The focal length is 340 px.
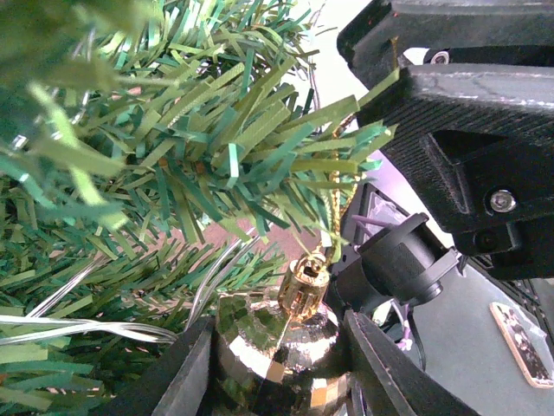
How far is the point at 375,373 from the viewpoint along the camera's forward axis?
0.07 metres

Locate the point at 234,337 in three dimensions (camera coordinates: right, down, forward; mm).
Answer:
(-11, 29, 79)

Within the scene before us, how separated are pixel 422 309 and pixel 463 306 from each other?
128 mm

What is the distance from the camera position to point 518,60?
10.3 cm

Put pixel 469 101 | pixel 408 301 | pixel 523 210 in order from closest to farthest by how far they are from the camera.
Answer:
pixel 469 101 → pixel 523 210 → pixel 408 301

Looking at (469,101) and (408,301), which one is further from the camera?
(408,301)

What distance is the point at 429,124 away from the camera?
0.07 m

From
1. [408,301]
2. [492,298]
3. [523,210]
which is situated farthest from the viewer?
[492,298]

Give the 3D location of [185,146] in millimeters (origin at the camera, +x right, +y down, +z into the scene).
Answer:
(-22, -15, 78)

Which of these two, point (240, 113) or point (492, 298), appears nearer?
point (240, 113)

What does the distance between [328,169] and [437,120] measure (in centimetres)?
2.3

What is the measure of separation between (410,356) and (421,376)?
0.46 m

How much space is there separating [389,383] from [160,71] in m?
0.10

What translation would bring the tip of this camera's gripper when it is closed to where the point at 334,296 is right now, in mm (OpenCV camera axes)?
(68, 74, 337)

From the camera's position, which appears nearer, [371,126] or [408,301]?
[371,126]

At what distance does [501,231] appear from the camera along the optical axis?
11.4 centimetres

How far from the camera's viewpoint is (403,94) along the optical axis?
63mm

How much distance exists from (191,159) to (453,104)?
56mm

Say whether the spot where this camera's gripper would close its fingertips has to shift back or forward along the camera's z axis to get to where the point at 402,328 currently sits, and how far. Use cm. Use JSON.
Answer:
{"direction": "forward", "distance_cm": 37.9}

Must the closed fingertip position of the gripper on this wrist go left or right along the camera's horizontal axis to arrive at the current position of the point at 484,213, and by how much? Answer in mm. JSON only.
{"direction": "right", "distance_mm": 64}

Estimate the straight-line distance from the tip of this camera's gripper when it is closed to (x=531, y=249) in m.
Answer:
0.09

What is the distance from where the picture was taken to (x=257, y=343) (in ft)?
0.26

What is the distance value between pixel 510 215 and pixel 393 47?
64 mm

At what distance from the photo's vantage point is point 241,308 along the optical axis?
8.4 centimetres

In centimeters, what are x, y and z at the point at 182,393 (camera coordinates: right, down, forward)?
(-1.8, 3.4, 6.3)

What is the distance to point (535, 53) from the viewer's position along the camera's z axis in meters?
0.10

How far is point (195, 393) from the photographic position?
0.244 ft
